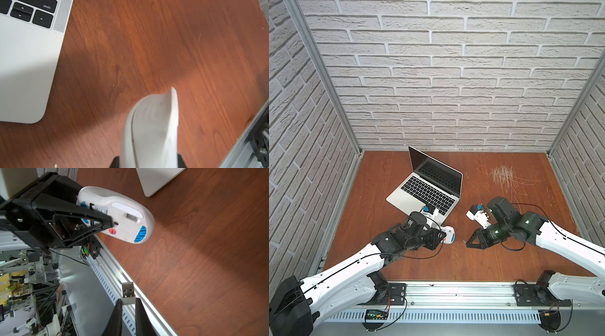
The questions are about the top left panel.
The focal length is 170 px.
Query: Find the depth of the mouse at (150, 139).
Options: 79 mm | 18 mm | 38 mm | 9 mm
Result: 79 mm
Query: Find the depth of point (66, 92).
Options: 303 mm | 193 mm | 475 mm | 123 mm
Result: 193 mm
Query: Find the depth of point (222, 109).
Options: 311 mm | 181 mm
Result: 311 mm
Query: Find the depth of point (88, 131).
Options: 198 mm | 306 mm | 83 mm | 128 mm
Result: 198 mm
